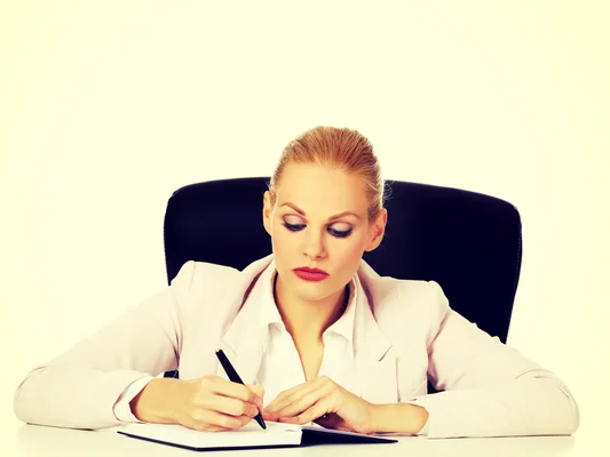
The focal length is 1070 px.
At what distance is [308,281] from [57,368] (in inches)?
25.6

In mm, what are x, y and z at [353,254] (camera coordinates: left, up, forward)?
(-122, -65, 2709)

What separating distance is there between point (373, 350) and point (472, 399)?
409 millimetres

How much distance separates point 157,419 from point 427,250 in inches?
47.3

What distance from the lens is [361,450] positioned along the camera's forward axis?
223cm

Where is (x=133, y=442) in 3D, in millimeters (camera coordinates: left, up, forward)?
(362, -453, 2246)

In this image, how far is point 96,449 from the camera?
218 centimetres

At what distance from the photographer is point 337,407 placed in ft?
7.85

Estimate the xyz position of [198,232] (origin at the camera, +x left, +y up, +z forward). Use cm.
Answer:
(33, -1, 328)

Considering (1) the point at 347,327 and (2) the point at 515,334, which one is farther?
(2) the point at 515,334

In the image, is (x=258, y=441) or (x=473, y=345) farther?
(x=473, y=345)

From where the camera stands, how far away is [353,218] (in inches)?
107

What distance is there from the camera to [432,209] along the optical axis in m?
3.31

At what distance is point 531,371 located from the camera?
2753 millimetres

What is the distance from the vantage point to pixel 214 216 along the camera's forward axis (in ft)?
10.8

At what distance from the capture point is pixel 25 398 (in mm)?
2530

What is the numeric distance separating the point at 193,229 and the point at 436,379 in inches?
34.3

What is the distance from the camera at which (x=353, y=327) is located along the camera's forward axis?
290 cm

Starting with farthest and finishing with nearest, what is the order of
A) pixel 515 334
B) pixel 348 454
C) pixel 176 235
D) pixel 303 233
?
pixel 515 334, pixel 176 235, pixel 303 233, pixel 348 454

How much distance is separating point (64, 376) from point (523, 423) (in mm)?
1108

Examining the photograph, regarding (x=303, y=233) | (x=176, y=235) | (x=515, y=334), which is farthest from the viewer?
(x=515, y=334)

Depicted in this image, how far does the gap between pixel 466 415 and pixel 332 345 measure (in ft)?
1.71

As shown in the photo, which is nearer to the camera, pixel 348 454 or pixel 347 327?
pixel 348 454
